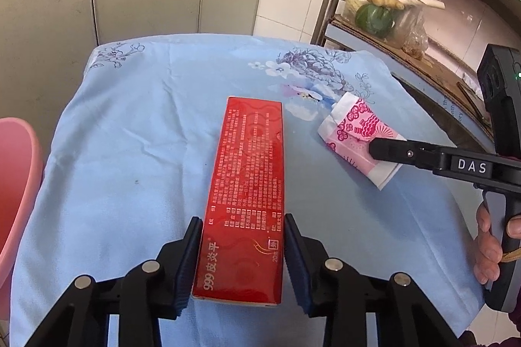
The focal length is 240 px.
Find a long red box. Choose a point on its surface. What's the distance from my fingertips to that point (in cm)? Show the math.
Where the fingertips would meet: pixel (243, 224), depth ≈ 13.1 cm
Long red box: pixel (239, 268), depth ≈ 9.9 cm
Ahead = object depth - fingertip depth = 9.9 - 13.1 = -3.2 cm
Right of the fingertips ≈ -0.2 cm
Down from the fingertips ≈ 1.3 cm
Straight-line distance = sqrt(ahead^2 + right^2 + down^2) = sqrt((-3.2)^2 + (-0.2)^2 + 1.3^2) = 3.5 cm
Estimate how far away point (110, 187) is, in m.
0.153
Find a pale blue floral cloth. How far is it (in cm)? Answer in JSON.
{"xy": [129, 168], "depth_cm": 16.7}
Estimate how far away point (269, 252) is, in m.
0.104
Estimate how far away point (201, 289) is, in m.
0.092
